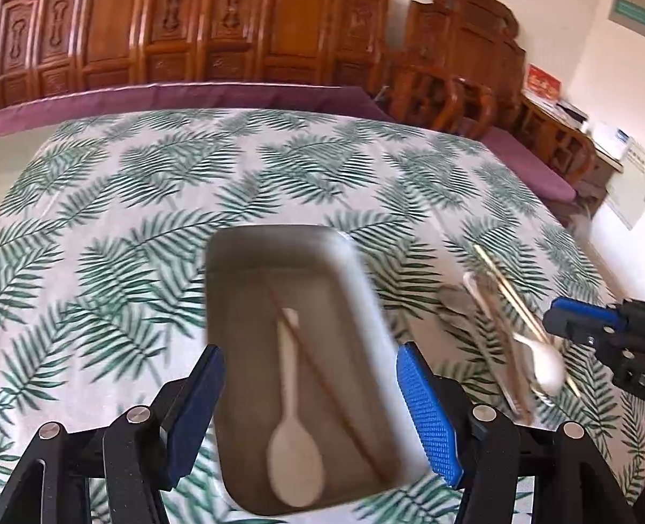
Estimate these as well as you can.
Q1. How far is the brown chopstick at (x=327, y=389) from me, looking through this camera? Roughly is fine. Say it as you would aloud.
A1. Twenty-three centimetres.

Q2. How far is the tablecloth at (x=99, y=224) from me, looking through this camera? Roughly is fine. Say it as you would aloud.
A2. Thirty centimetres.

Q3. How far is the surface at (x=224, y=131) from me, looking through this camera? Roughly is fine. Say it as you would aloud.
A3. Forty-nine centimetres.

Q4. How far is the white spoon at (x=294, y=443) from me, looking through this camera? Roughly is fine. Say it as you would aloud.
A4. Nineteen centimetres.

Q5. How far is the grey metal tray at (x=360, y=286) from me, looking through this camera? Roughly is fine. Say it as you would aloud.
A5. Twenty-six centimetres.

